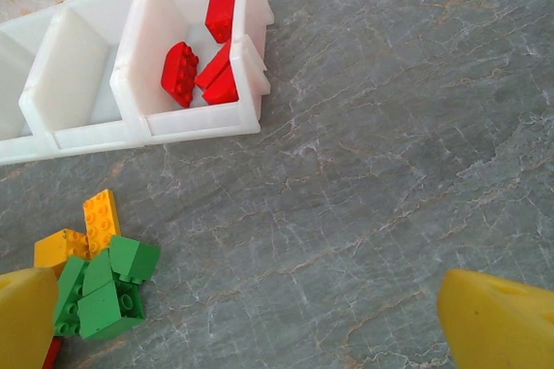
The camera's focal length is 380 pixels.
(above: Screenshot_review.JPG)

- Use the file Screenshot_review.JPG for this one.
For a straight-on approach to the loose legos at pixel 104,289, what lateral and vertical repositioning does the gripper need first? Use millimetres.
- left by 118 mm; down by 169 mm
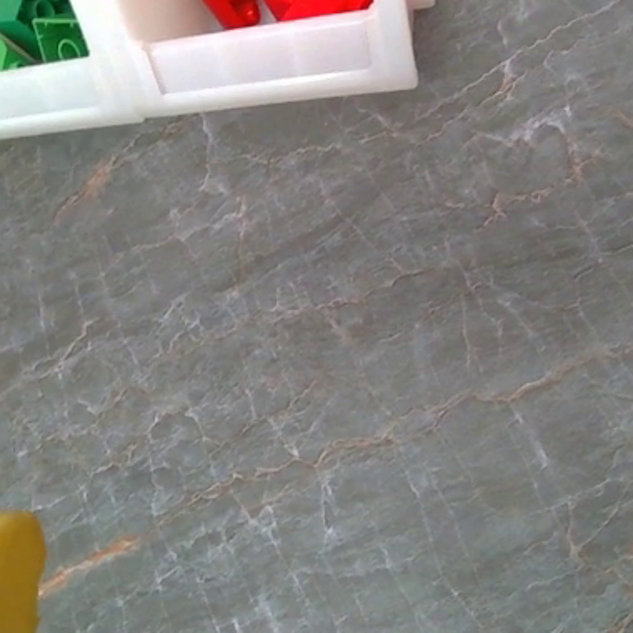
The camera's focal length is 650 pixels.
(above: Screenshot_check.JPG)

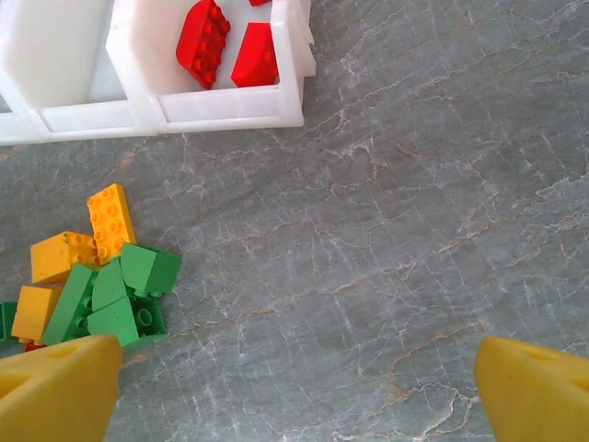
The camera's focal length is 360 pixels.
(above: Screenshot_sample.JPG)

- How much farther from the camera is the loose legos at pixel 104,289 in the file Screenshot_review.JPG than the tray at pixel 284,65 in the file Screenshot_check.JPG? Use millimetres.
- 63 mm
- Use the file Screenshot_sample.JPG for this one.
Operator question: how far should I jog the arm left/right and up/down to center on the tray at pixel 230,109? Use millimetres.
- left by 48 mm; up by 31 mm
